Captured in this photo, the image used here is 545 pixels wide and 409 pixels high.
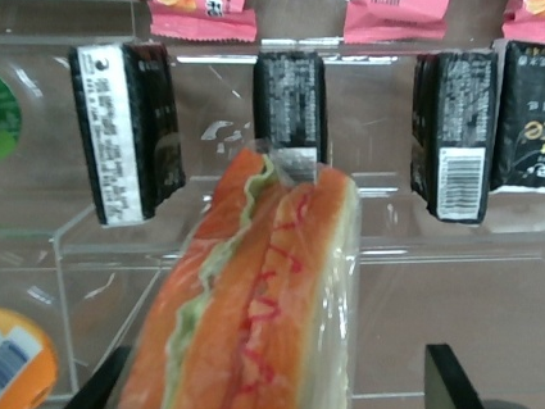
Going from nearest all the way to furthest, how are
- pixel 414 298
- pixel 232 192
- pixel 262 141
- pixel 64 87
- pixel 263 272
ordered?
pixel 263 272
pixel 232 192
pixel 262 141
pixel 64 87
pixel 414 298

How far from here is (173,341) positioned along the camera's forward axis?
0.131 meters

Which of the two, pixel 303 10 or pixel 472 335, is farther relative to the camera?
pixel 472 335

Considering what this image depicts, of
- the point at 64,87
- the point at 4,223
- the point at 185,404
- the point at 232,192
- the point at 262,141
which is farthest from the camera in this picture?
the point at 4,223

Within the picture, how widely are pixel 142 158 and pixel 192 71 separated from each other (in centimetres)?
7.0

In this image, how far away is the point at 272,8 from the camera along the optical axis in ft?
1.055

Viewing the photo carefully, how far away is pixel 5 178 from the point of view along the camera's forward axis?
339 millimetres

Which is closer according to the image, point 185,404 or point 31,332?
point 185,404

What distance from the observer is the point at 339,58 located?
24.5 cm

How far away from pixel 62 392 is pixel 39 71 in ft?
0.601

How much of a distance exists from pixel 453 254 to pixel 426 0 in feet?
0.632

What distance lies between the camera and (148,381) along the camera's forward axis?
0.404 ft

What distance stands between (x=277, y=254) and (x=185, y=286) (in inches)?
1.12

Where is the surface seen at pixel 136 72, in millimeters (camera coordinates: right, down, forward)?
(-54, -53, 200)

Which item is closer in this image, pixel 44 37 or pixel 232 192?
pixel 232 192

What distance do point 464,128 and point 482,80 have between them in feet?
0.068

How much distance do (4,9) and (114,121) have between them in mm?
183

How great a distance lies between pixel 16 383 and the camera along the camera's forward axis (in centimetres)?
19.7

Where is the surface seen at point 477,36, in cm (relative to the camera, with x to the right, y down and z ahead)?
(13.9, -11.4, 31.8)

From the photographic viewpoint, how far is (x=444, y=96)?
0.194 metres

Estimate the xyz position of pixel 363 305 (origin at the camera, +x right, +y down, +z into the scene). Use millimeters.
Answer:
(70, 77, 375)

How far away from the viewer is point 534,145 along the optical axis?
22.1 centimetres

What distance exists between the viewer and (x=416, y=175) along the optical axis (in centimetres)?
23.6
